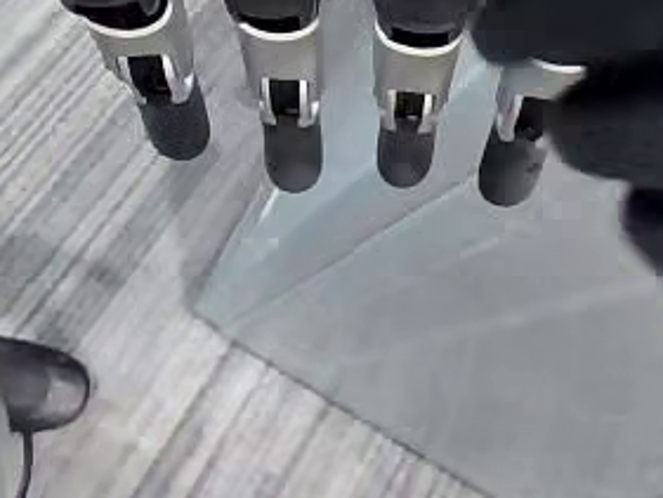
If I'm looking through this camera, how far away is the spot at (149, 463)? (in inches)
24.0

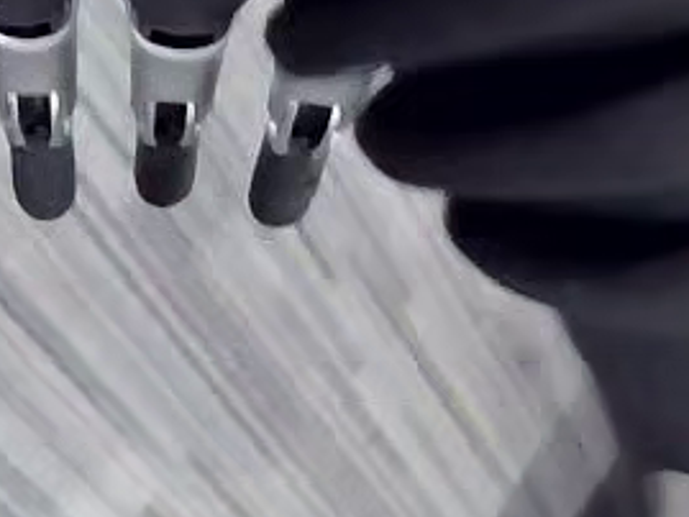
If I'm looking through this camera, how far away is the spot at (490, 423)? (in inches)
41.2

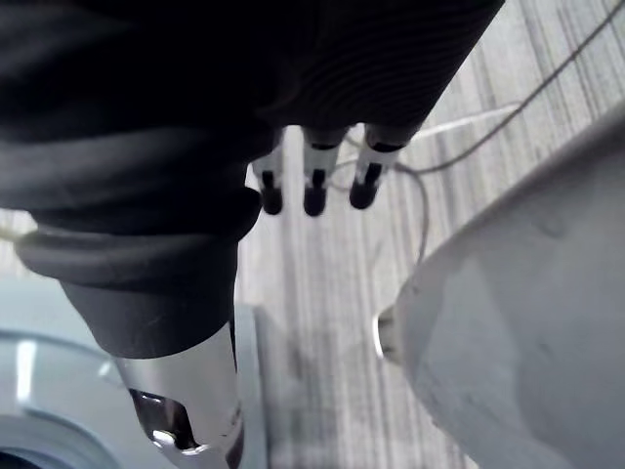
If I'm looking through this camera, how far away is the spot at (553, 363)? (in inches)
3.6

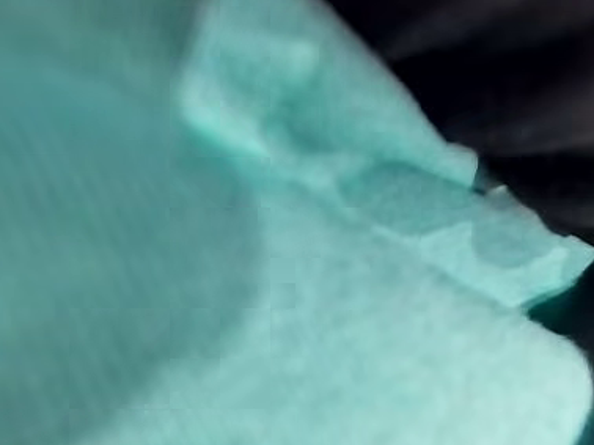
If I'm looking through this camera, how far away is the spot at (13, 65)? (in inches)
2.2

